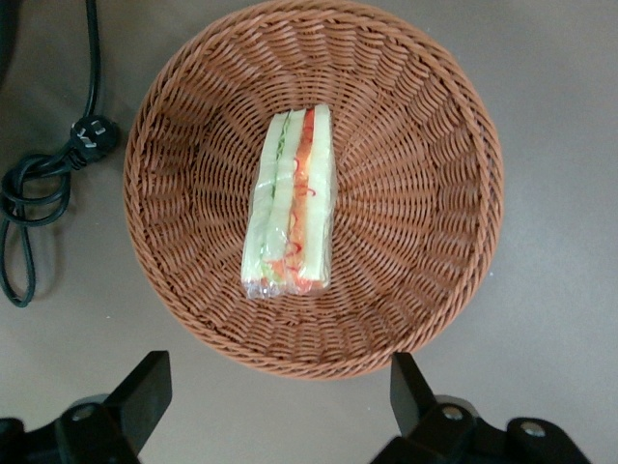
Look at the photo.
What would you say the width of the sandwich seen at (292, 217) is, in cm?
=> about 5.6 centimetres
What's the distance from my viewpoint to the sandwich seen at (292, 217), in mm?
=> about 236 millimetres
